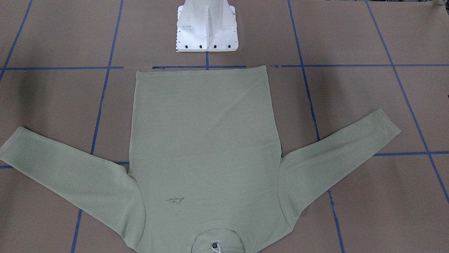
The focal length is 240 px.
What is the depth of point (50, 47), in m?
1.007
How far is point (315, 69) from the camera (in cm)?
102.0
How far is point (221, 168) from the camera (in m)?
0.811
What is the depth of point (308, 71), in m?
1.016
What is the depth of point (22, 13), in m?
1.070
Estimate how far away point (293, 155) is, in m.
0.842
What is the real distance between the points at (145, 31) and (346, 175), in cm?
99.4
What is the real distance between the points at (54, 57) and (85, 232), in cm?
70.2
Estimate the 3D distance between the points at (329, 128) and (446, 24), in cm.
88.5
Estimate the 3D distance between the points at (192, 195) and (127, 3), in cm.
93.7
